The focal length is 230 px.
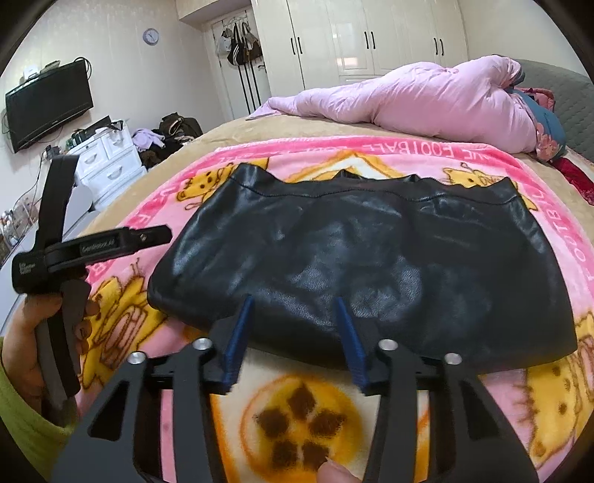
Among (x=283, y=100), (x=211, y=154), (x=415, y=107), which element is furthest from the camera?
(x=283, y=100)

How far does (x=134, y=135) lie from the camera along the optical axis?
1346 mm

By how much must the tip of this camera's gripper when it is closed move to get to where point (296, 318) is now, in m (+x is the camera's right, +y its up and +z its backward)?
(0.000, -0.018, -0.031)

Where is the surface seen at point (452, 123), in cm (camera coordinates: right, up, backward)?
(50.5, 38.9, -52.5)

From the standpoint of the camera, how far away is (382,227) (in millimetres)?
216

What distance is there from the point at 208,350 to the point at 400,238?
7.30 inches

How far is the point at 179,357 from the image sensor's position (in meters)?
0.067

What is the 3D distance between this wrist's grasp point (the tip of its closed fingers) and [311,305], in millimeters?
38

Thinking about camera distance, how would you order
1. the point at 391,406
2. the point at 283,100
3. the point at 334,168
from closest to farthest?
the point at 391,406 → the point at 334,168 → the point at 283,100

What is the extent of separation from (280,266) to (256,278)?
2.4 centimetres

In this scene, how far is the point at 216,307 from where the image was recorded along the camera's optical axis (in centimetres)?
18.0

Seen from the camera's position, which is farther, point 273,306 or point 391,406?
point 273,306

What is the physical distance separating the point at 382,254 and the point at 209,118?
10.871 ft

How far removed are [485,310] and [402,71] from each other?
33.20 inches

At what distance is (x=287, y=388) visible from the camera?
152 mm

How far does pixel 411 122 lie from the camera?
63.4 cm

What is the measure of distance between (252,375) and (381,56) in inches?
107.84

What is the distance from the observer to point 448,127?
1.796ft

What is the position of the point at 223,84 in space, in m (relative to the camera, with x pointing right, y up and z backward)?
(-1.054, 2.350, -2.642)

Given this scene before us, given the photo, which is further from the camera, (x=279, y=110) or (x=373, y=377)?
(x=279, y=110)

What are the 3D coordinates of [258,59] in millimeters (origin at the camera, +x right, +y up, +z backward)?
(-492, 2458, -2270)

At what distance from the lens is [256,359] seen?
0.580ft

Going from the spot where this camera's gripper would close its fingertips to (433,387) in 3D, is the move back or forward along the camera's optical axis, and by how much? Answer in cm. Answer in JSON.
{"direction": "back", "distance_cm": 7.0}

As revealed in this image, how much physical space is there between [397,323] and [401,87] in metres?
0.766

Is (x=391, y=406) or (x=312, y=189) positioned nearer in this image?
(x=391, y=406)

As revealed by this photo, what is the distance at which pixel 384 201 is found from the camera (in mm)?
246

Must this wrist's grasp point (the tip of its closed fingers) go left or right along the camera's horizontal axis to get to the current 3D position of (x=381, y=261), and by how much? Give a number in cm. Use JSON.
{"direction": "right", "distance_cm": 7.2}
